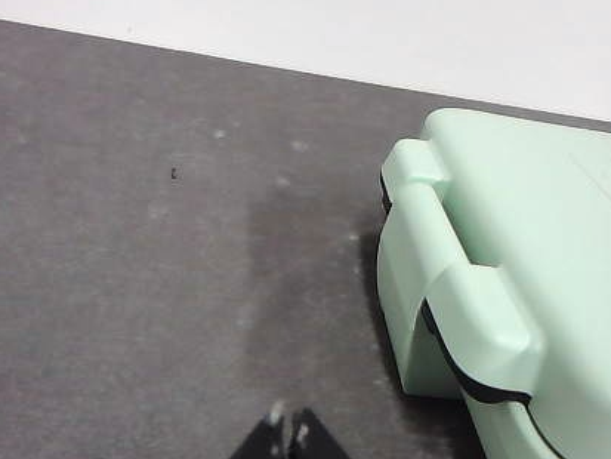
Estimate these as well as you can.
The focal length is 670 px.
Seen from the camera, the surface at 309,213 lies at a depth of 0.445 m.
The surface at 370,376 sits 0.316 m from the camera.
The surface at 173,295 lies at a distance from the surface at 258,153 of about 0.195 m.
Measured from the camera, the surface at 113,366 is 0.290 m away.
A straight line from the surface at 370,376 to the surface at 209,387 would be 0.078 m long.
The real-world distance between the surface at 309,213 and the surface at 145,116 is approximately 0.175 m.
The camera depth at the surface at 209,387 is 0.290 m.
The nearer to the camera, of the surface at 173,295 and the surface at 258,153, is the surface at 173,295.
